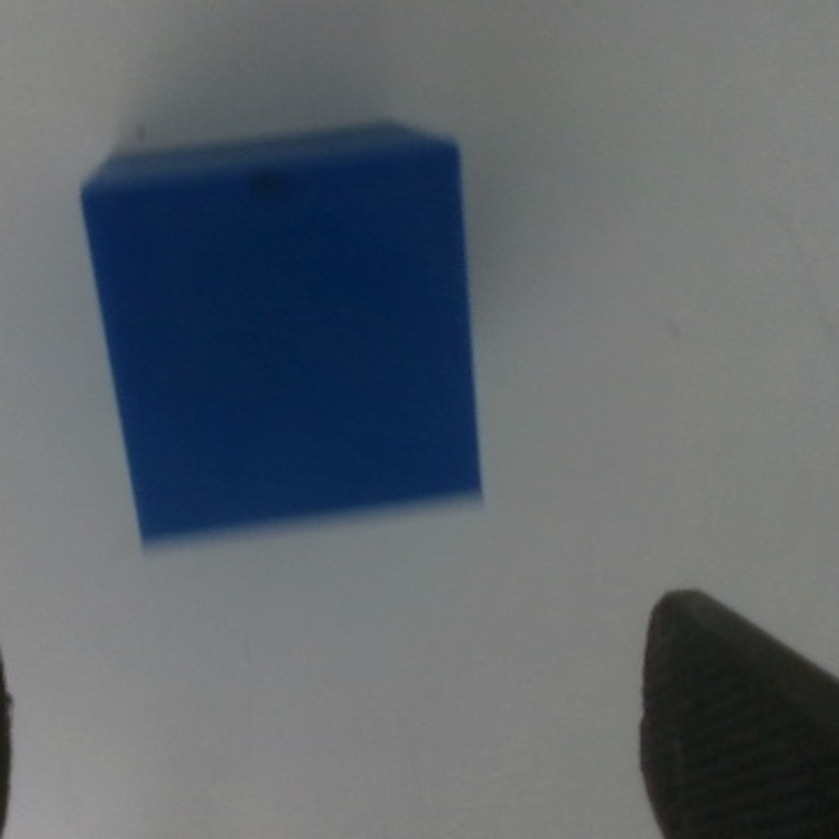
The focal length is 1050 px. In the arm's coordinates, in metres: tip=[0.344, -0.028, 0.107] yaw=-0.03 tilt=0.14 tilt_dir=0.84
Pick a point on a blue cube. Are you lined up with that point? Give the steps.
Blue cube: pixel (278, 245)
Where the gripper would land: (286, 454)
Offset right in the image ≈ -0.003 m
Offset up in the image ≈ 0.045 m
Image right, in the arm's axes = (cos(yaw), sin(yaw)) = (cos(-0.03), sin(-0.03)) = (1.000, -0.030)
Image up, in the arm's axes = (-sin(yaw), cos(yaw)) = (0.030, 1.000)
Move = offset right × image right + offset up × image up = -0.003 × (1.000, -0.030) + 0.045 × (0.030, 1.000) = (-0.002, 0.045) m
Target = tip + move = (0.344, -0.028) + (-0.002, 0.045) = (0.342, 0.017) m
Distance to move = √((-0.002)² + 0.045²) = 0.045 m
Lined up (within 0.02 m)? 0.045 ≥ 0.02, so no
